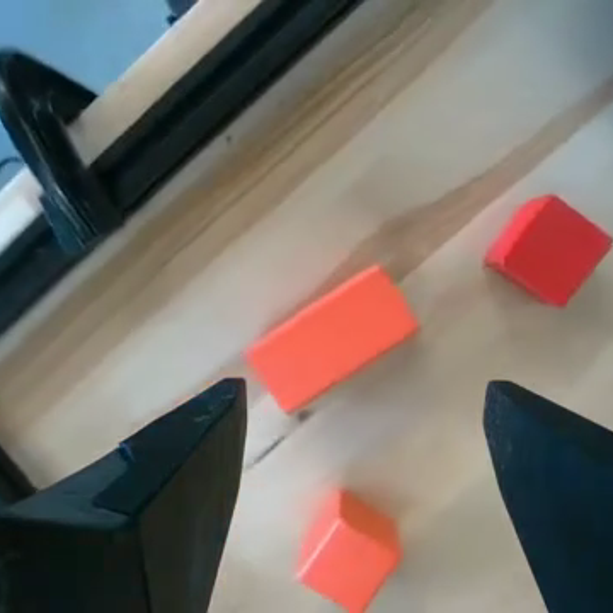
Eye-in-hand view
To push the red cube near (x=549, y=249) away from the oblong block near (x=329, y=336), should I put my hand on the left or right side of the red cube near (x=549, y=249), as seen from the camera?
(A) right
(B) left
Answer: B
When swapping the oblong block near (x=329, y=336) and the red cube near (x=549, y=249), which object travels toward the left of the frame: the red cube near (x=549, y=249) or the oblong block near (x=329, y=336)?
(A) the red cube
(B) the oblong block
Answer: A
